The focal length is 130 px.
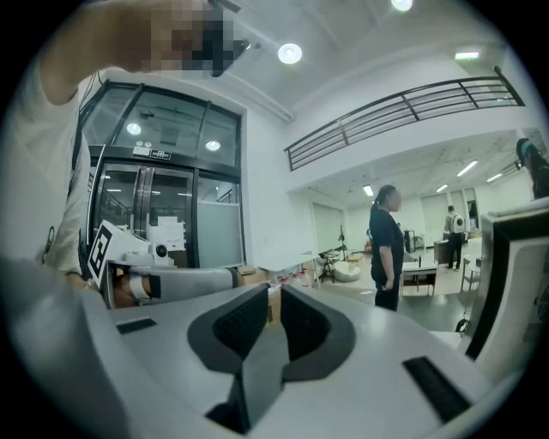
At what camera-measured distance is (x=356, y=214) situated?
20.472 ft

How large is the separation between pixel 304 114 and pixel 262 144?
1723 mm

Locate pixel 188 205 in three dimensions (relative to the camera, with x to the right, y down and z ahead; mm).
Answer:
(-1520, -253, 1942)

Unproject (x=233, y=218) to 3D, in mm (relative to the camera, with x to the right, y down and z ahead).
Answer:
(-892, -38, 2566)

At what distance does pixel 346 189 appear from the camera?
13.881ft

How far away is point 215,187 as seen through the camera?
2441 millimetres

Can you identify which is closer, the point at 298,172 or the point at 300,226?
the point at 298,172

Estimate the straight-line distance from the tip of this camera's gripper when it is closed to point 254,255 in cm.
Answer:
243.2

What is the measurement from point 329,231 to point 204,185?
4.828m

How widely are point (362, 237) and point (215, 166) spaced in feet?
23.350

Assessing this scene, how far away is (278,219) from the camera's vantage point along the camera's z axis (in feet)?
9.833

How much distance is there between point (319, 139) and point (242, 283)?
3.518 meters

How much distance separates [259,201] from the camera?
2680 millimetres

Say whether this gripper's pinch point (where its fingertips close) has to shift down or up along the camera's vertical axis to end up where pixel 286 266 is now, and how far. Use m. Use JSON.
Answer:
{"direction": "down", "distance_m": 0.719}

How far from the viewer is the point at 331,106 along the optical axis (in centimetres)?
253.5

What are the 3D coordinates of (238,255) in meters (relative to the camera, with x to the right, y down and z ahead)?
(-0.784, 0.719, 2.532)

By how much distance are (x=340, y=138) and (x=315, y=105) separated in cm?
157.5

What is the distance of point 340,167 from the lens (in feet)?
7.570

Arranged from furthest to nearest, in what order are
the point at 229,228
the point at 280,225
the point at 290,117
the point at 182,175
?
the point at 290,117
the point at 280,225
the point at 229,228
the point at 182,175

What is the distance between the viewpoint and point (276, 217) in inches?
116.90

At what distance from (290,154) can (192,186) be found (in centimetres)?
268.5

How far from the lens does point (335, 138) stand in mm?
2512

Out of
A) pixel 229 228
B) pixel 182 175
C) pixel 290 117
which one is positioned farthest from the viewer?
pixel 290 117

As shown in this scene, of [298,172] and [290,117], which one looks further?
[290,117]

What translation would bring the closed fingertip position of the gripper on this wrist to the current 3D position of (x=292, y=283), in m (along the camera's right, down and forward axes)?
(0.295, 1.105, 2.097)

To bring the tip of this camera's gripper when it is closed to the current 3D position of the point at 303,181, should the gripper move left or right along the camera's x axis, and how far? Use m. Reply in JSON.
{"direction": "right", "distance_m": 0.628}
